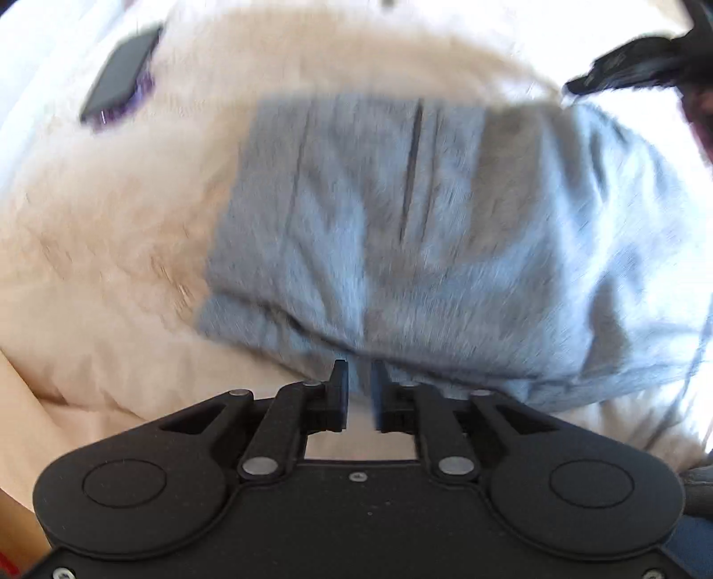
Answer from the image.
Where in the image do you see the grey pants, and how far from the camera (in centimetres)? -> 424,232, 17 cm
